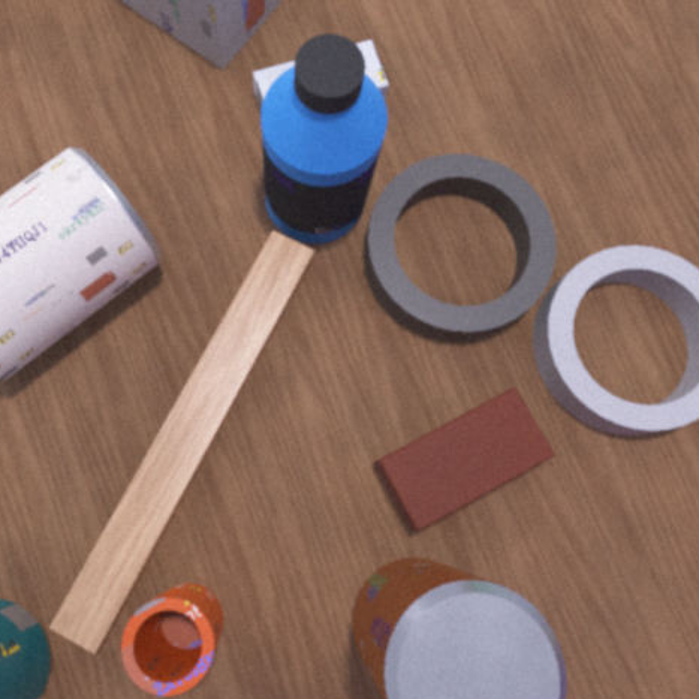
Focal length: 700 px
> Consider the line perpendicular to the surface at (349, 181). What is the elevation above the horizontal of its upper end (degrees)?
0
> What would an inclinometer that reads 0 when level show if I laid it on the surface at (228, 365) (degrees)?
0
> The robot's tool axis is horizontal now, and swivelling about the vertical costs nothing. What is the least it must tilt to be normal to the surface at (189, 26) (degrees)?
0
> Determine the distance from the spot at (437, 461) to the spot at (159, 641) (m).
0.166
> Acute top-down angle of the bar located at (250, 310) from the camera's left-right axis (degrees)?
63
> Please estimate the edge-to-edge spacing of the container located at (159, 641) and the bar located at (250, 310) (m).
0.014
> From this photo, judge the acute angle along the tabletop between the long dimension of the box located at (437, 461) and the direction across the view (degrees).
29
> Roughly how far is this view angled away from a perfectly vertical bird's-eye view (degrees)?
14
